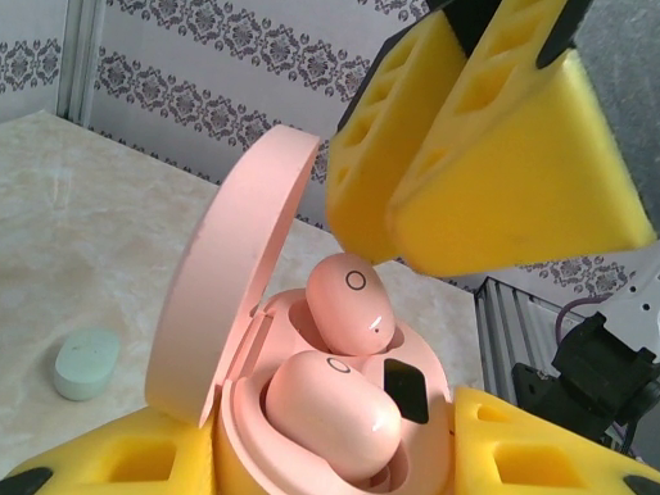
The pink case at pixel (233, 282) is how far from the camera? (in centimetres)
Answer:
7.2 centimetres
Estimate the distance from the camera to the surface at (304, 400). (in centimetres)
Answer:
7.4 centimetres
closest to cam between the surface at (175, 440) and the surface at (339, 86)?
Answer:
the surface at (175, 440)
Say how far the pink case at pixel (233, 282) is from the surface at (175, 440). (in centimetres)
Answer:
2.5 centimetres
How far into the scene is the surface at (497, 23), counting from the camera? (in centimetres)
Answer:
9.4 centimetres
